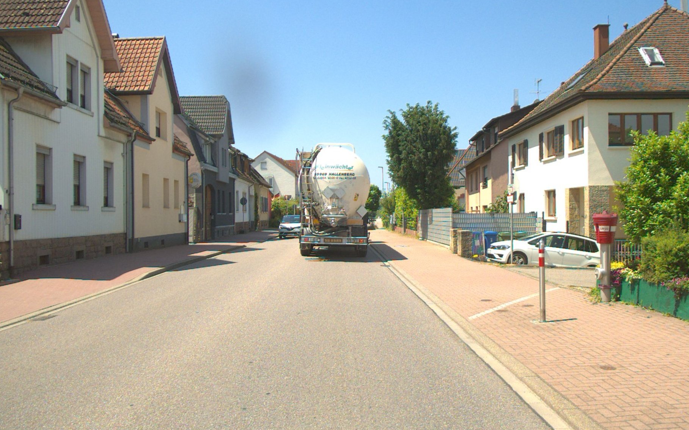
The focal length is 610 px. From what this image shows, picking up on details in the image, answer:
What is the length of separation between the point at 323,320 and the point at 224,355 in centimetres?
236

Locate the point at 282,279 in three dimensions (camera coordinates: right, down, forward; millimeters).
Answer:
(-1490, 1461, 14708)

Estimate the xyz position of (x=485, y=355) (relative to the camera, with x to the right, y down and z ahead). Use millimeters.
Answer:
(1571, 1497, 6812)

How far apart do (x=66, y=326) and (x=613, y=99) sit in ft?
72.3

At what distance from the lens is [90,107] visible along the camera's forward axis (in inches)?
812

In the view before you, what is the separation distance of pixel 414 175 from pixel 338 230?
14.5 metres

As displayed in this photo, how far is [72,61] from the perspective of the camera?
19334mm

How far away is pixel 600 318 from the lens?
846 cm

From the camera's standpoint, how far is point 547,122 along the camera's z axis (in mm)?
29278

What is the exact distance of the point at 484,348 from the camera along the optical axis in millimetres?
7064

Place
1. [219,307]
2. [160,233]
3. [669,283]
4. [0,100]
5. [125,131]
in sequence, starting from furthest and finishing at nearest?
[160,233]
[125,131]
[0,100]
[219,307]
[669,283]

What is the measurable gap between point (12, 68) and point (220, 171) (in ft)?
85.5

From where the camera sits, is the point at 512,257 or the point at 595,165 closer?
the point at 512,257

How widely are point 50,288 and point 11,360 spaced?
7.30m

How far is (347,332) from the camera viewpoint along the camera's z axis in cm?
810

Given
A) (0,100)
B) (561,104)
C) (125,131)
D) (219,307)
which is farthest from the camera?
(561,104)

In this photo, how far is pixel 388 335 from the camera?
7831 mm

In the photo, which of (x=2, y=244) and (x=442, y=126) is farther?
(x=442, y=126)

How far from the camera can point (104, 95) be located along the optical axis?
21672mm

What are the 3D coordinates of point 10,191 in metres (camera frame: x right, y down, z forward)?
(-8.29, -0.56, 15.37)

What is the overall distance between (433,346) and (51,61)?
15.2 metres

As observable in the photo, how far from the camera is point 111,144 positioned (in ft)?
73.5

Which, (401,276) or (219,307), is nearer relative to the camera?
(219,307)
